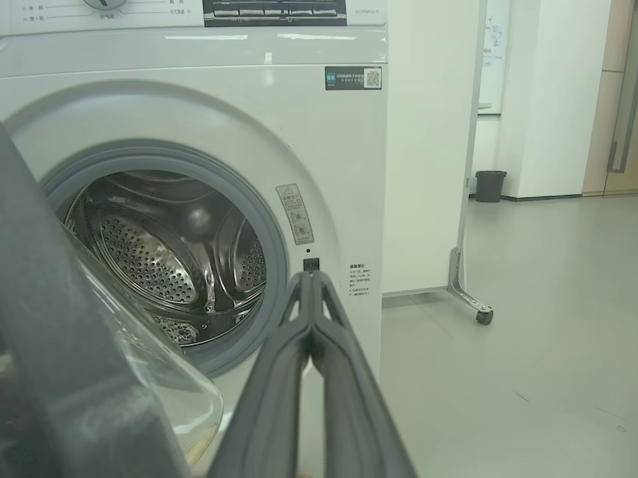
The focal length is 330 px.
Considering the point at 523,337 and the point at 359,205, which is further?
the point at 523,337

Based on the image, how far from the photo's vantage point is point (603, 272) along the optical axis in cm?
151.2

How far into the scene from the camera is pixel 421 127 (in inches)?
42.06

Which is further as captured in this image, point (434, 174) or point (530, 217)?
point (530, 217)

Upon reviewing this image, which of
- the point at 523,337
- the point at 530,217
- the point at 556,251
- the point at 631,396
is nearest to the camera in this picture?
the point at 631,396

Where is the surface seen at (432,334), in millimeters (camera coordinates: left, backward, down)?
(-377, -1105, 316)

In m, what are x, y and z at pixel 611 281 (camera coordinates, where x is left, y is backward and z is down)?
(-1.265, -1.429, 0.183)

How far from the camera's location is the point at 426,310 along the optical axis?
1253mm

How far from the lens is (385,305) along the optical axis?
129.0 centimetres

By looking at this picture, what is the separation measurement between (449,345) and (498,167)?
2.61 meters

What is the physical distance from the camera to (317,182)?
386 mm

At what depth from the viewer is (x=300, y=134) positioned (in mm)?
365

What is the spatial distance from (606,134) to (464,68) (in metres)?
2.84

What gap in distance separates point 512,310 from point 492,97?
7.959 ft

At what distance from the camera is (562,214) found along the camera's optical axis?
256.3cm

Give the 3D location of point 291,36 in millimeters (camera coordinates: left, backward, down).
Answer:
(29, -337, -215)

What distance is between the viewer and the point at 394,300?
133.3 cm

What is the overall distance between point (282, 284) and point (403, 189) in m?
0.80

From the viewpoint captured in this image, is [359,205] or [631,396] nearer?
[359,205]

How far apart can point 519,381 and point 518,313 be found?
39.6 cm

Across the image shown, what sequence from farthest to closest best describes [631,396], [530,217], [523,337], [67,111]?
[530,217] > [523,337] > [631,396] > [67,111]

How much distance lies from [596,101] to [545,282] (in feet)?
7.81

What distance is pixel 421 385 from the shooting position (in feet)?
2.87
